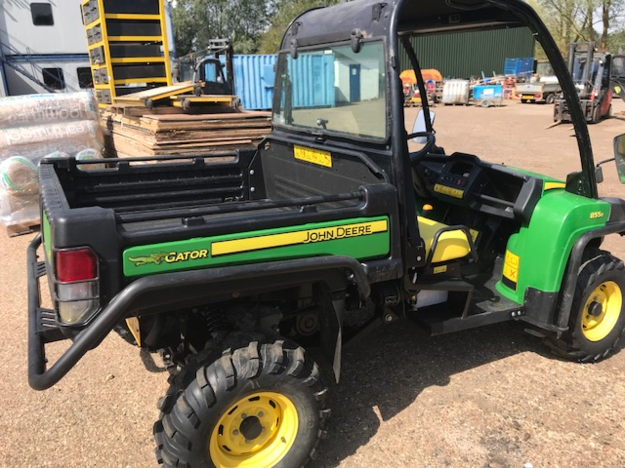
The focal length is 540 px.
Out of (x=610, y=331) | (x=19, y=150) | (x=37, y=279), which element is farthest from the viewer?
(x=19, y=150)

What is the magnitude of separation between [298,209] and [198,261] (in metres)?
0.68

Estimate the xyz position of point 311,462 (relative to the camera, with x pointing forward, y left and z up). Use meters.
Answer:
(2.75, 0.01, -1.17)

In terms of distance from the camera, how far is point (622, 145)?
3.33 metres

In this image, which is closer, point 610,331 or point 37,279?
point 37,279

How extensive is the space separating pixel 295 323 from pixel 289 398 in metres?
0.62

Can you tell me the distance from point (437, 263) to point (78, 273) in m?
1.88

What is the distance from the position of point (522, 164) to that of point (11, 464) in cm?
1029

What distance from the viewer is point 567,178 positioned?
3.51 metres

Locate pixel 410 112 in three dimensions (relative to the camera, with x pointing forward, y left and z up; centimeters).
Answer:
(1852, -337, 417)

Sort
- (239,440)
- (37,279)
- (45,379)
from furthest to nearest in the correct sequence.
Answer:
(37,279) → (239,440) → (45,379)

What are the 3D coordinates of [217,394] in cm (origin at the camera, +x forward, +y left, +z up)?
(236, 41, -70)

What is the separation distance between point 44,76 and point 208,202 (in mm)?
15196

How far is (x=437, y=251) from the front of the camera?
302 cm

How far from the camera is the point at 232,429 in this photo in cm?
253

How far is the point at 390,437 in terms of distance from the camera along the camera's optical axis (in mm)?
2928

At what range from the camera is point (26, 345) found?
388 centimetres

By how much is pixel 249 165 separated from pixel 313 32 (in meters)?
1.08

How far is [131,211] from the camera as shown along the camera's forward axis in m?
3.56

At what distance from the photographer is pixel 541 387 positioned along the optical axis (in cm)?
334

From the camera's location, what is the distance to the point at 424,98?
459 centimetres

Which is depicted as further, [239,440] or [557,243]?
[557,243]

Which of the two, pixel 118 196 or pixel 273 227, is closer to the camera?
pixel 273 227
